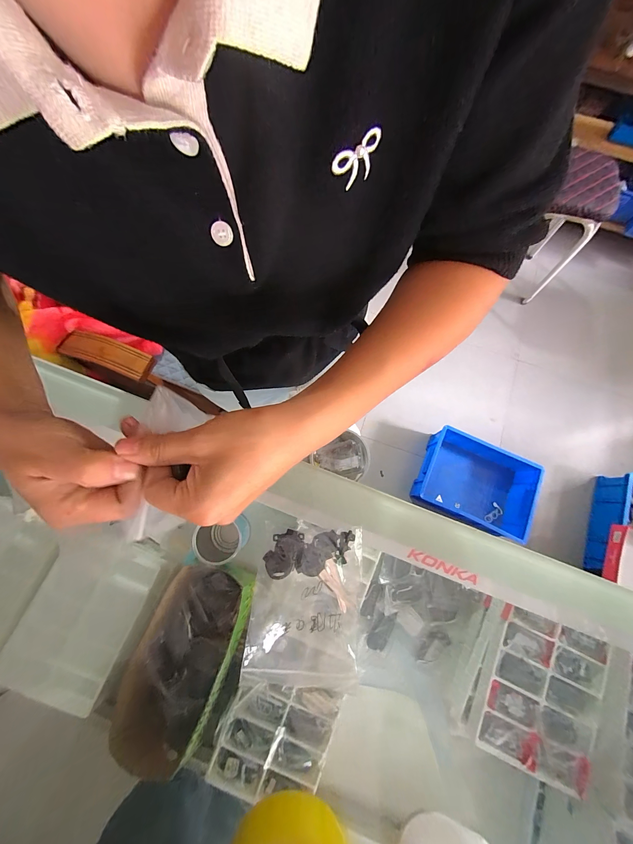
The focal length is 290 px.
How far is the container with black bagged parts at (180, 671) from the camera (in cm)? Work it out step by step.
Endpoints: (229, 570), (128, 774)
Real span ≈ 39.3 cm
Span in the image = √((229 − 128)² + (774 − 570)²) = 228 px
Distance = focal length × real span / span in the image = 290 × 39.3 / 228 = 50.0 cm
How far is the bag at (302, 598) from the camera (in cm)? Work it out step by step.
Endpoints: (302, 522), (302, 687)
Real span ≈ 17.7 cm
Span in the image = 687 − 522 = 165 px
Distance = focal length × real span / span in the image = 290 × 17.7 / 165 = 31.1 cm
